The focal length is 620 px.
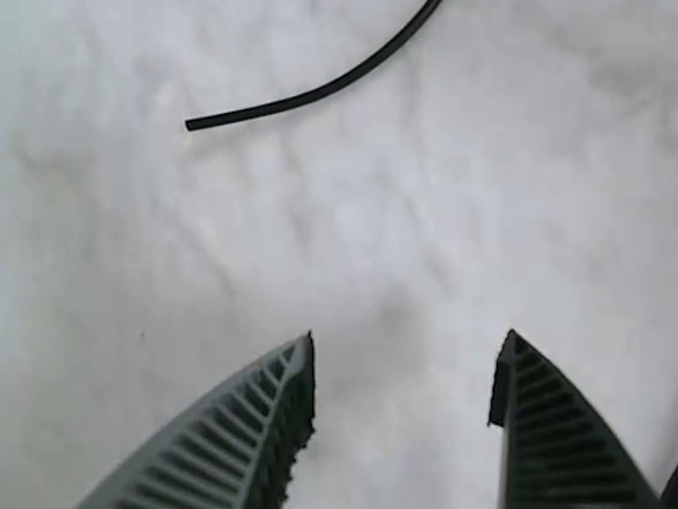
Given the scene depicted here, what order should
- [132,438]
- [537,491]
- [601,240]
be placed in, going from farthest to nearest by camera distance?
[132,438], [601,240], [537,491]

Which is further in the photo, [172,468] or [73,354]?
[73,354]

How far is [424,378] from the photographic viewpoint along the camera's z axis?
14.5 centimetres

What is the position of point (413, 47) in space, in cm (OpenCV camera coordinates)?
(1.7, -4.8, 14.5)

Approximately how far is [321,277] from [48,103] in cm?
8.6

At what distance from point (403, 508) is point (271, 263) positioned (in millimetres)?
64

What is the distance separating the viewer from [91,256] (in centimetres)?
16.0

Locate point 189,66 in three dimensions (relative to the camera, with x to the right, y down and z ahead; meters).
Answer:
(-0.038, -0.047, 0.156)

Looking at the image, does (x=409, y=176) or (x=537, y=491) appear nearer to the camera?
(x=537, y=491)

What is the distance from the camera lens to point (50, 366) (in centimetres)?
16.3

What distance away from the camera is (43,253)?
0.535ft

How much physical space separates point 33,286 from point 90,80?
5.6 cm

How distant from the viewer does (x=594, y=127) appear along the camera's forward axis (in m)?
0.138

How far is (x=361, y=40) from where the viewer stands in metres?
0.147

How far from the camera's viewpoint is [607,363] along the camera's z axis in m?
0.137

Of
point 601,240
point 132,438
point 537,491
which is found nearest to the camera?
point 537,491

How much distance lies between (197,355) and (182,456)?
0.198 ft

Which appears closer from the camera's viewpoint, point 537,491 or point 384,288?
point 537,491

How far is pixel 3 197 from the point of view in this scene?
0.165 m

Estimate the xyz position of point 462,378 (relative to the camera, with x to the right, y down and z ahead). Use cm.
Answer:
(2.8, 2.8, 14.3)

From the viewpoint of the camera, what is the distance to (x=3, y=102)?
166mm

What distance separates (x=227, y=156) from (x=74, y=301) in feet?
0.180
